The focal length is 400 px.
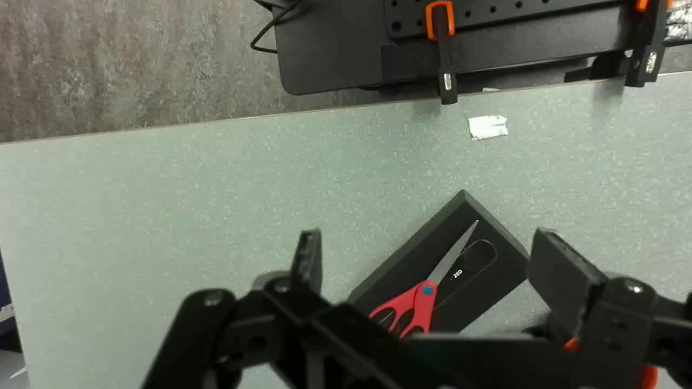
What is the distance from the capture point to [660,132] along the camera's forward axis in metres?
0.421

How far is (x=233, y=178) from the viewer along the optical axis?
555 millimetres

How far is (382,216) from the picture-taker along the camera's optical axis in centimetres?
51.4

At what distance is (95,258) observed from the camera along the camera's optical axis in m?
0.639

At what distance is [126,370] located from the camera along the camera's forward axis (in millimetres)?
666

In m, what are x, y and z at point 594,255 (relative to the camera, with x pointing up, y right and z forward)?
(-0.068, 0.285, 0.458)

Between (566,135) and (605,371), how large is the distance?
1.411ft

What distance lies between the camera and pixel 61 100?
1.561m

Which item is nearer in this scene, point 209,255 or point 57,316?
point 209,255

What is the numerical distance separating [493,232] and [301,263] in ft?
1.056

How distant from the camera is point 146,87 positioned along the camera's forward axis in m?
1.453

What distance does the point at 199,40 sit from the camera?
1.369m

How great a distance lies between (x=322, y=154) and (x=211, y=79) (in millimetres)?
1032

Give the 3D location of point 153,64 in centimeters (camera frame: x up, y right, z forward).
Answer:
(47.4, -70.0, 143.0)

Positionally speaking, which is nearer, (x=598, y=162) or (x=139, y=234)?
(x=598, y=162)

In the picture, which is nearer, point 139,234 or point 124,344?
point 139,234

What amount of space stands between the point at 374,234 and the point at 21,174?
58.4cm

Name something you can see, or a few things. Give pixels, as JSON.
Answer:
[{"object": "mug", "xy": [650, 377]}]
